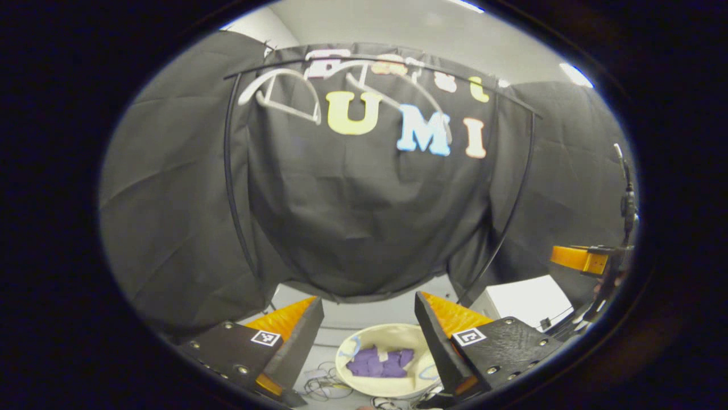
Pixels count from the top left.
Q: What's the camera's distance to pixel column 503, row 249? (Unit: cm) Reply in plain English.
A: About 94.4 cm from the camera.
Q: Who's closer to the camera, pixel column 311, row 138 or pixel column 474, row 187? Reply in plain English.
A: Pixel column 311, row 138 is closer to the camera.
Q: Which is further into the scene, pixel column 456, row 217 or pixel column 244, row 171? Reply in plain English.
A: Pixel column 456, row 217 is farther.
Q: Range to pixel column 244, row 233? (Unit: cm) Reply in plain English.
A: The camera is 86.1 cm from pixel column 244, row 233.
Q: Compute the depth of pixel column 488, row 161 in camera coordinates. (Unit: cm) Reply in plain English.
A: It's 108.3 cm away.
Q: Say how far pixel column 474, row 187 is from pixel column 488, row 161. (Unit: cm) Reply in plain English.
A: Roughly 26.5 cm in a straight line.
